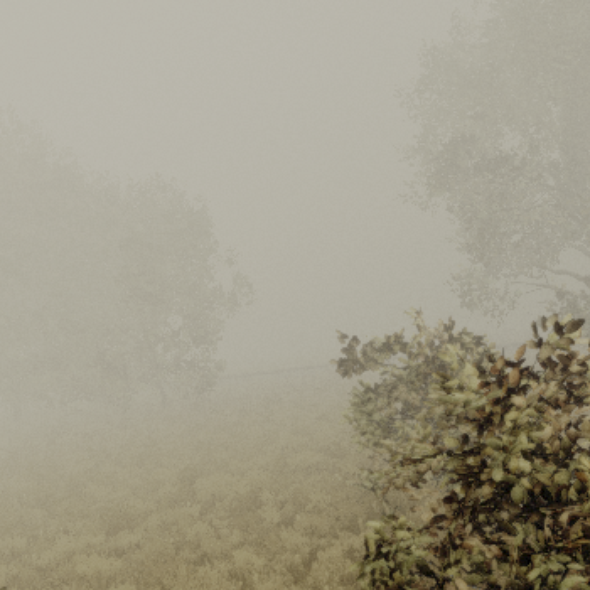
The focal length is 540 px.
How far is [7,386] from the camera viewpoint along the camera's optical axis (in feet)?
94.8

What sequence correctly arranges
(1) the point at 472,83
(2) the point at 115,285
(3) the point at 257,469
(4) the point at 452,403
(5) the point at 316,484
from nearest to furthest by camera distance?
(4) the point at 452,403 < (5) the point at 316,484 < (3) the point at 257,469 < (1) the point at 472,83 < (2) the point at 115,285

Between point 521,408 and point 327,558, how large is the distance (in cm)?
481

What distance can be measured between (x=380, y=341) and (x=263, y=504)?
4408 millimetres

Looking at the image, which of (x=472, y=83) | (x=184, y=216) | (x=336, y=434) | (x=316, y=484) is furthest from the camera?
(x=184, y=216)

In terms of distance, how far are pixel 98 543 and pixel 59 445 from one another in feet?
42.5

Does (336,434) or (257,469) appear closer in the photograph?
(257,469)

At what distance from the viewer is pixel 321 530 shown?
913 cm

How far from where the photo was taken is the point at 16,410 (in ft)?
94.4

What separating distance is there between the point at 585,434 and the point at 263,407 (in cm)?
2023

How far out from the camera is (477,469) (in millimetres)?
4651

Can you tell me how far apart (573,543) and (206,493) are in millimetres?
8433

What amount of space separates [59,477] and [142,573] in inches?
331

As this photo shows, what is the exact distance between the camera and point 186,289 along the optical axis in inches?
1053

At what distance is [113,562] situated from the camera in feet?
25.5

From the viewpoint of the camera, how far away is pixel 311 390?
93.3 ft

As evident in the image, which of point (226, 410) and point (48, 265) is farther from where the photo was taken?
point (48, 265)

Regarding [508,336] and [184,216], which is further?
[508,336]

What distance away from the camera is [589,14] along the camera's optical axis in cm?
1979

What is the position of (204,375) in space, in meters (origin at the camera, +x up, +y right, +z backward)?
(-4.17, -4.63, -26.84)

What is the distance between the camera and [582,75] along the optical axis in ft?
67.9

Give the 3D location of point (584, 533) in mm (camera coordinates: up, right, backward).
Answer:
(-1756, 2091, -3936)
